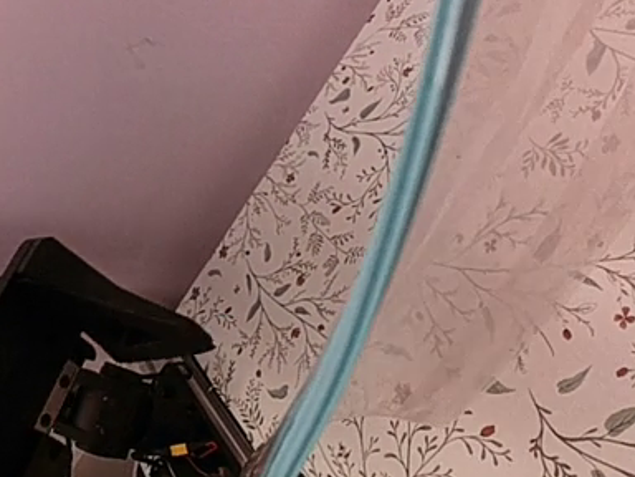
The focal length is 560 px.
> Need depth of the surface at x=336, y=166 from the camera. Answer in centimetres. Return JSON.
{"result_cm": 61}
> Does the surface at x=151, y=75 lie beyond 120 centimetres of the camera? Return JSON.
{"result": false}
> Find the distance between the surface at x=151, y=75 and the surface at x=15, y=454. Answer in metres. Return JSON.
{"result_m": 0.53}
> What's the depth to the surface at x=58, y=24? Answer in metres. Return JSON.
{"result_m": 0.55}
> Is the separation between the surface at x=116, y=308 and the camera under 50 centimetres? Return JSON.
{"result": true}
